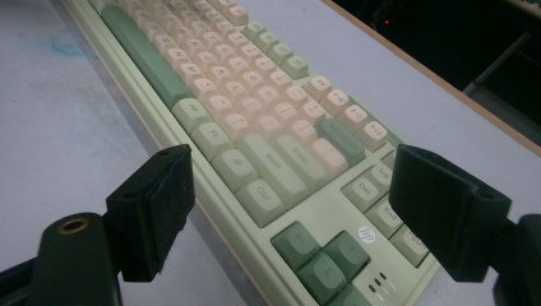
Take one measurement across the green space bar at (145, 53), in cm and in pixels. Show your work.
Real span ≈ 1.7 cm
Endpoints: (136, 61), (154, 47)
Span in the image = √((154 - 136)² + (61 - 47)²) = 23 px
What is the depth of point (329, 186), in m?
0.166
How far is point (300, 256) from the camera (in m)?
0.128
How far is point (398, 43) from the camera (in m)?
1.742
